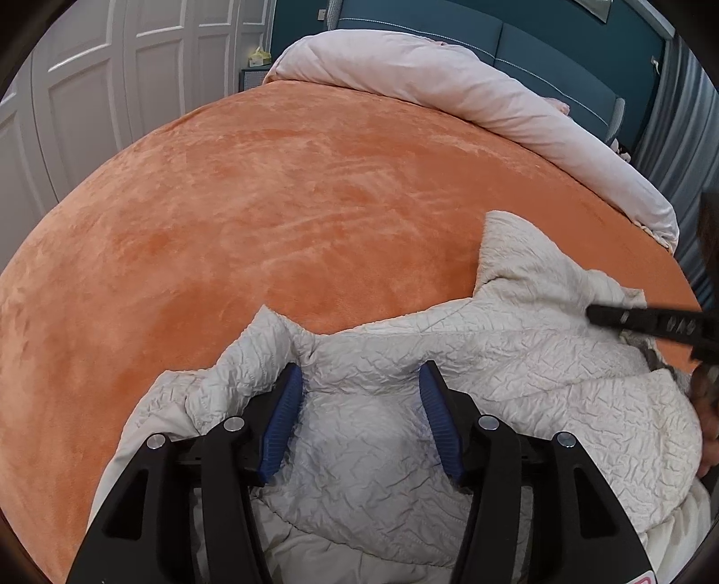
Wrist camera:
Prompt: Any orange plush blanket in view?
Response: yes

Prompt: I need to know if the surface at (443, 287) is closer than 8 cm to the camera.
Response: no

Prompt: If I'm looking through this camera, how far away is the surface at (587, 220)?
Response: ~37.8 cm

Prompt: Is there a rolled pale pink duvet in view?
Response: yes

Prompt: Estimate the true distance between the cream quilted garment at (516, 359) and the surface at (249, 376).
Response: ~12.7 cm

